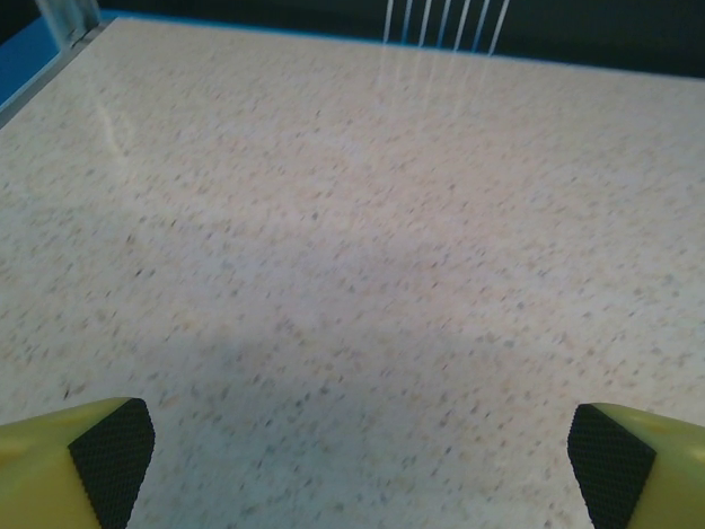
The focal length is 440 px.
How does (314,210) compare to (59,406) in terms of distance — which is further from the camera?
(314,210)

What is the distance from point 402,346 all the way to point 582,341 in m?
0.093

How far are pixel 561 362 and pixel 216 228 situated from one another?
197 mm

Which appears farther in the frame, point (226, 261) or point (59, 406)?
point (226, 261)

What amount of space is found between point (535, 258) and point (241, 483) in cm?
19.4

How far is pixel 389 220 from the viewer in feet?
0.877

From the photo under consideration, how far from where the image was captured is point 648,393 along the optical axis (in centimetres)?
20.6

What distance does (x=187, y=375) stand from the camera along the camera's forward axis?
7.69 inches

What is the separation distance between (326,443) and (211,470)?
0.046m

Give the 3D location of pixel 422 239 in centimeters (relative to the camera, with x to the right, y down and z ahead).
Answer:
(4.1, -1.5, 26.0)

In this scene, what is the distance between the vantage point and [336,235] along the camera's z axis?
25.7 centimetres

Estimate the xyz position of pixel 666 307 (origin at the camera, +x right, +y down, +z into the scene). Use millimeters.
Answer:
(173, 24, 239)

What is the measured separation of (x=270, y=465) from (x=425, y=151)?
23.1 cm

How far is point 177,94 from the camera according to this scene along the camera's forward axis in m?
0.341

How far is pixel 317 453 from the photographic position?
0.584 ft

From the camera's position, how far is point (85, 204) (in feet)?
0.847

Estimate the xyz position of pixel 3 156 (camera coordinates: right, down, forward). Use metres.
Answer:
(-0.225, -0.070, 0.281)

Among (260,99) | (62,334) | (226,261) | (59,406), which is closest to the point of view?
(59,406)

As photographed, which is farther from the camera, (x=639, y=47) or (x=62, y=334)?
(x=639, y=47)

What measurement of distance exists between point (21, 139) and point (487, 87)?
1.183ft

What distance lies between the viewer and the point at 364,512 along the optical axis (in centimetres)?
16.5

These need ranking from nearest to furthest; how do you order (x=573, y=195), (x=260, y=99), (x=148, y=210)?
1. (x=148, y=210)
2. (x=573, y=195)
3. (x=260, y=99)

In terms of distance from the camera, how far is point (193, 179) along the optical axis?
27.9 centimetres
